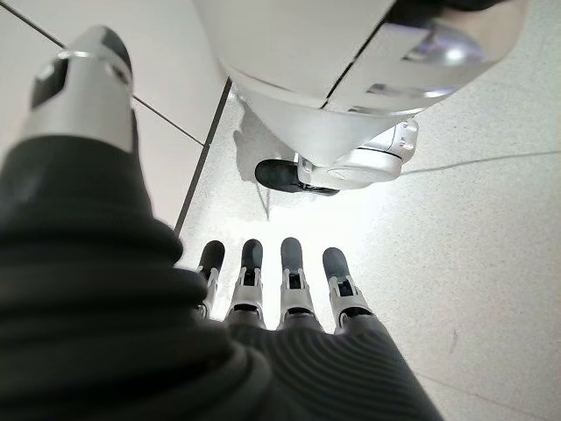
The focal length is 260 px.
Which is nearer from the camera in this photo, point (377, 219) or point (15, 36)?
point (15, 36)

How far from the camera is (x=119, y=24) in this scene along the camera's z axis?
20.8 cm

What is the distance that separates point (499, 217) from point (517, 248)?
7.8 cm

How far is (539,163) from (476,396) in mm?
523

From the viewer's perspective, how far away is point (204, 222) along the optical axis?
547 mm

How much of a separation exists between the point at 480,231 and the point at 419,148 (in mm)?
220

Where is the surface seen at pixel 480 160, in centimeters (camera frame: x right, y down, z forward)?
(47.2, -11.2, 54.9)

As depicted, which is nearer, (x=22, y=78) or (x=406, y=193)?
(x=22, y=78)

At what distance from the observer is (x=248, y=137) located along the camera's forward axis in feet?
1.796

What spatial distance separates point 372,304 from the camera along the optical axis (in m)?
0.558

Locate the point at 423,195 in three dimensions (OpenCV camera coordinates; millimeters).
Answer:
(351, -39, 552)

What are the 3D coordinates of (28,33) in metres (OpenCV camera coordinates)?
(-0.136, -0.106, 0.149)

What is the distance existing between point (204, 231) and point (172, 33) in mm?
357

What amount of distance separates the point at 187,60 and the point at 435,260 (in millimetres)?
599

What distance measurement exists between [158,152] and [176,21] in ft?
0.485

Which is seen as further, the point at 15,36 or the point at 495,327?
the point at 495,327

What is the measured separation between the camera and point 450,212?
1.814 feet

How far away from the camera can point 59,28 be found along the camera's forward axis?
0.540 feet

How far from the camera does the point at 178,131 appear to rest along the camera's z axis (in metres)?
0.373

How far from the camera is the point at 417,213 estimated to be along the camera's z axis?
553 mm

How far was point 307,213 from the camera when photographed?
55.5 centimetres
